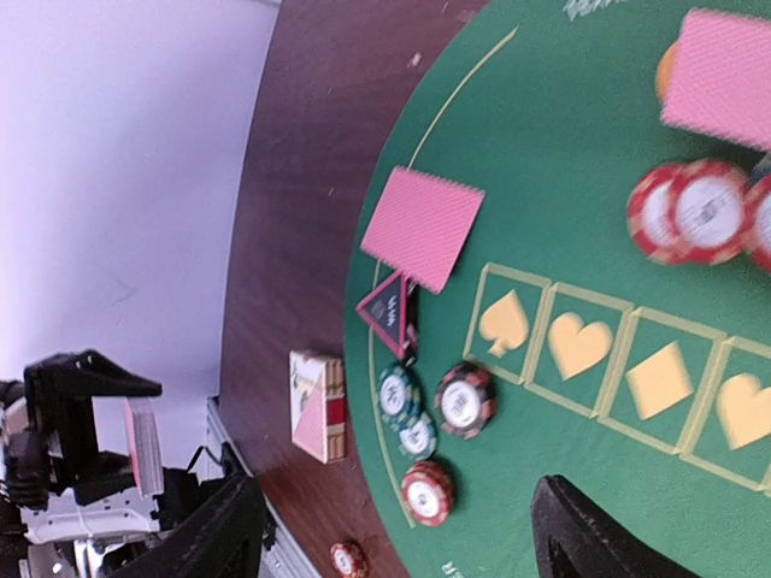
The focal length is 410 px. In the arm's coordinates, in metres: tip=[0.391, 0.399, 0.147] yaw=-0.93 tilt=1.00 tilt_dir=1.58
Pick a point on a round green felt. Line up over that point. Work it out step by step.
Round green felt: at (552, 127)
Where the gripper would land: (603, 415)
Offset right in the picture ~ -0.014 m
Offset up in the picture ~ 0.147 m
Picture right, in the arm's axes = (cos(yaw), sin(yaw)) = (cos(-0.93), sin(-0.93)) = (0.598, -0.802)
Picture up, in the arm's axes = (-sin(yaw), cos(yaw)) = (0.802, 0.598)
Move = offset right * picture right + offset up * picture up = -0.014 * (0.598, -0.802) + 0.147 * (0.802, 0.598) = (0.110, 0.099) m
Goal = tip + move = (0.391, 0.399) + (0.110, 0.099) = (0.501, 0.498) m
Length of the move = sqrt(0.110**2 + 0.099**2) = 0.148 m
Lined up to begin with (within 0.02 m)? 0.148 >= 0.02, so no
